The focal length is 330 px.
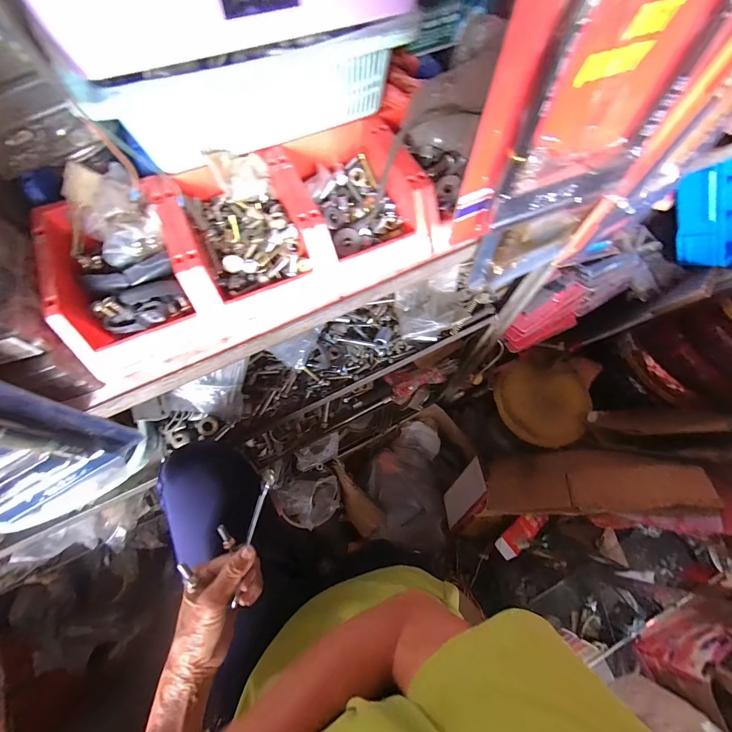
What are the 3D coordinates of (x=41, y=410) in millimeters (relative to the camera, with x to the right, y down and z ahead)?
(-254, 35, 258)

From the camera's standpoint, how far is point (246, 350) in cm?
32.2

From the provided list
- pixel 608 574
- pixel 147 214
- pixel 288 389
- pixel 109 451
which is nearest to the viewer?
pixel 147 214

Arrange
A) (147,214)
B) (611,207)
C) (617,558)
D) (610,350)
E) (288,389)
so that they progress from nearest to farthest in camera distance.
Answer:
(147,214) < (611,207) < (288,389) < (617,558) < (610,350)

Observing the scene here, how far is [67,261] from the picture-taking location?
0.905 ft

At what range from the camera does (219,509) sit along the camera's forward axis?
468 millimetres

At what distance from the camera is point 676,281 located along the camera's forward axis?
84.7 cm

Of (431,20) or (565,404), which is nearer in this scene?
(431,20)

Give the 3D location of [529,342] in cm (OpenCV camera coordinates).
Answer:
(37.0, -5.4, 74.7)

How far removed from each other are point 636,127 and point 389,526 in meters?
1.139

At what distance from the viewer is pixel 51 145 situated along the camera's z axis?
281mm

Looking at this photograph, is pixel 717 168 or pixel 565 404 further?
pixel 565 404

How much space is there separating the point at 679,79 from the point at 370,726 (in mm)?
469

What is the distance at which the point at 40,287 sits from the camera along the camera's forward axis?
251 mm

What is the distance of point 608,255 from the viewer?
30.95 inches

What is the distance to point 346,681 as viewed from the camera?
24.4 centimetres

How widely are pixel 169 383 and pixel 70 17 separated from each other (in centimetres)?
26.1

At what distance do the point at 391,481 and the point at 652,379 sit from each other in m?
0.909

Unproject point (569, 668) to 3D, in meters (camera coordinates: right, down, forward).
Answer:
(0.121, 0.180, 0.196)

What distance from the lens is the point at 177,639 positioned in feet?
1.064

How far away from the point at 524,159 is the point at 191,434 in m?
0.571

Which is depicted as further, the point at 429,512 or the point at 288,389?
the point at 429,512

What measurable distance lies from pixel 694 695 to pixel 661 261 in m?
0.853
